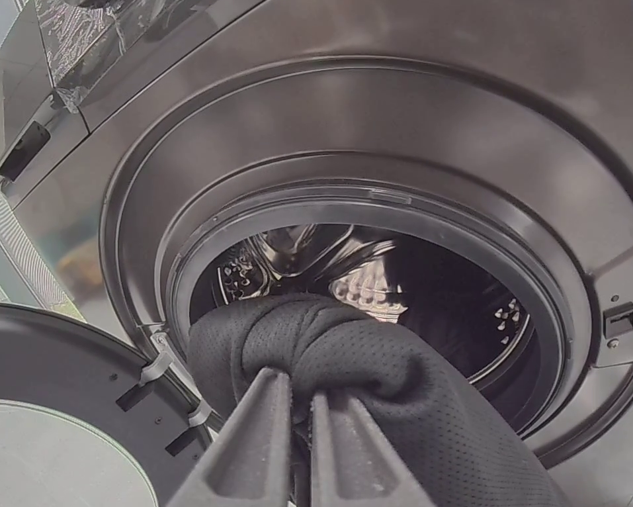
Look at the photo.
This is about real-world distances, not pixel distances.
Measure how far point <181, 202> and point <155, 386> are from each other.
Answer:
8.1 inches
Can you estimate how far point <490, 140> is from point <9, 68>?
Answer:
13.5 inches
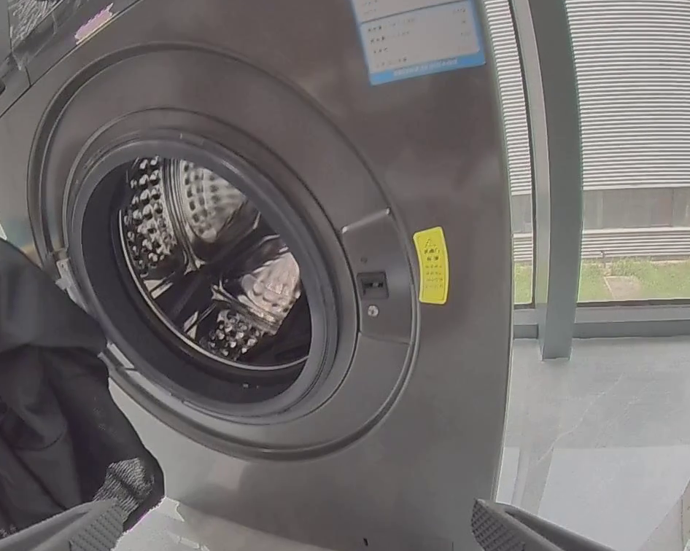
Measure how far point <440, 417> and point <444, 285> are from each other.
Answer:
5.1 inches
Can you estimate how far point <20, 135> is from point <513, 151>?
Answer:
32.4 inches
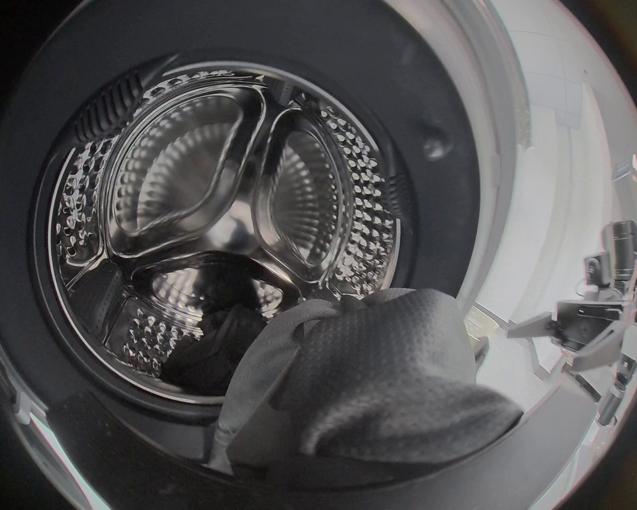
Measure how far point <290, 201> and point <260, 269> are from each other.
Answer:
6.0 inches
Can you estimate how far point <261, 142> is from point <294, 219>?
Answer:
6.3 inches
